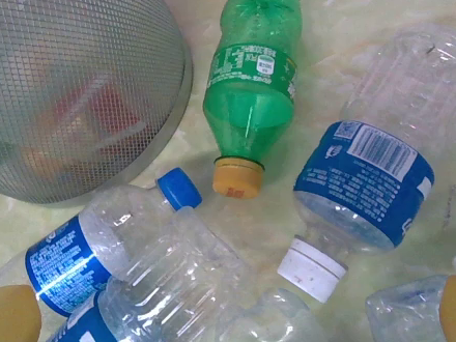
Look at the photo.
### Would shoving the barcode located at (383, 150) leftward bring it closer to the middle of the picture?
Yes

### Between the claim that the barcode is further left than the green bottle located at (247, 106) and the claim that the green bottle located at (247, 106) is further left than the barcode, which is mistaken, the first claim or the second claim?
The first claim

### From the camera's perspective, is 'to the left of the blue-labelled bottle located at (363, 187)' a wrong description of where the green bottle located at (247, 106) is?
No

